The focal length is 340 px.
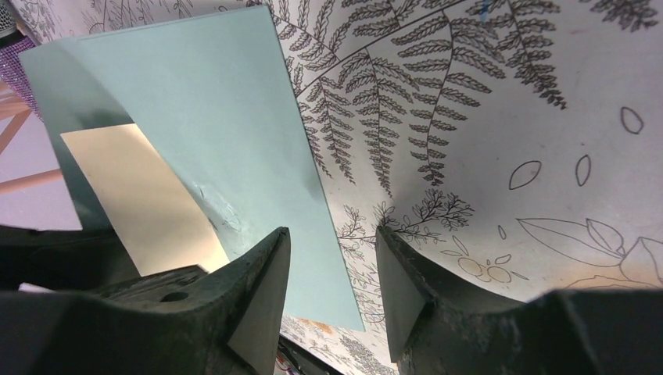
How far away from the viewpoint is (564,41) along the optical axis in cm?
6.6

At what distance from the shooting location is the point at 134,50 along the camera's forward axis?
153mm

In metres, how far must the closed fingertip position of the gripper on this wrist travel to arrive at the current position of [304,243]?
0.054

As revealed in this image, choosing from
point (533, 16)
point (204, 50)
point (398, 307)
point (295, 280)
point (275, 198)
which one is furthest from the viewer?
point (295, 280)

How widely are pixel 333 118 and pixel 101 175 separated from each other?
0.132 metres

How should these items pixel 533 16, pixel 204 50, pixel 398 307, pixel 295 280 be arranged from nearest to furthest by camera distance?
pixel 533 16
pixel 398 307
pixel 204 50
pixel 295 280

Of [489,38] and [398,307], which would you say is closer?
[489,38]

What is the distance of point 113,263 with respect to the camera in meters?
0.205

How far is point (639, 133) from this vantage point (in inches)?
2.67

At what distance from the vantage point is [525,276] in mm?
112

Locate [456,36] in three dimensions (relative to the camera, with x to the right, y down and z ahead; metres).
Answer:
(0.029, -0.036, 0.078)

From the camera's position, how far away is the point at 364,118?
0.114 metres

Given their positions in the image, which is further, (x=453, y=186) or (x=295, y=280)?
(x=295, y=280)

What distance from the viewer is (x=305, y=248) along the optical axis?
7.97 inches

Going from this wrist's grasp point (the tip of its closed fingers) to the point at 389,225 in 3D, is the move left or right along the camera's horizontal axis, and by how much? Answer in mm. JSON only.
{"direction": "right", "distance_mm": 24}

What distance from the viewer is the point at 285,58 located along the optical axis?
0.119 meters

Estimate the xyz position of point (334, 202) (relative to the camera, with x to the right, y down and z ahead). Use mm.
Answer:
(0, 5, 160)

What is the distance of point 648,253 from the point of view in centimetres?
8.2

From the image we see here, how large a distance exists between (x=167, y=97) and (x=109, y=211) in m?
0.073

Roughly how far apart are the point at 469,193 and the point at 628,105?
1.81 inches

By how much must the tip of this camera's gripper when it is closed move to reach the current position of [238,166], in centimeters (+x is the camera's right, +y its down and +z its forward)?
(-5.0, -3.2, 2.8)

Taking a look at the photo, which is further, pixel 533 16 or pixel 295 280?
pixel 295 280

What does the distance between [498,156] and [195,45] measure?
0.410 feet

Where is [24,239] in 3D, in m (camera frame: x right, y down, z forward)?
(-0.170, 0.026, 0.183)

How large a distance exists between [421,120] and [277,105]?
6.3 centimetres

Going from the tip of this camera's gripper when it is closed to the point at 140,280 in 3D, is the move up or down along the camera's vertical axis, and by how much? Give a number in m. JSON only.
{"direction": "down", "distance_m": 0.029}
